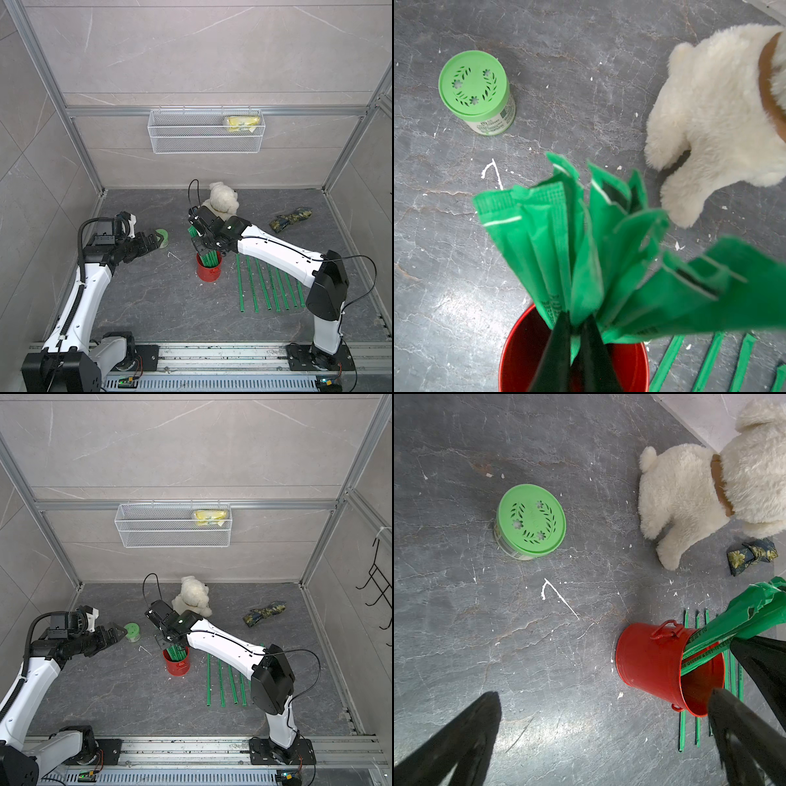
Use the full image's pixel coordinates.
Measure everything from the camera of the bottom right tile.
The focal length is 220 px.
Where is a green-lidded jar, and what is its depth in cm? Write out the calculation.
Position in the image: (531, 521)
Endpoints: (496, 515), (565, 530)
Span in the image = √((565 − 496)² + (530 − 515)²) = 71 px
Physical span ≈ 6.8 cm
Distance = focal length × physical span ÷ span in the image = 220 × 6.8 ÷ 71 = 21.1 cm
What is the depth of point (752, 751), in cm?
7.1
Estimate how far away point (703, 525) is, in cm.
32.7
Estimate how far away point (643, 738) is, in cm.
34.2
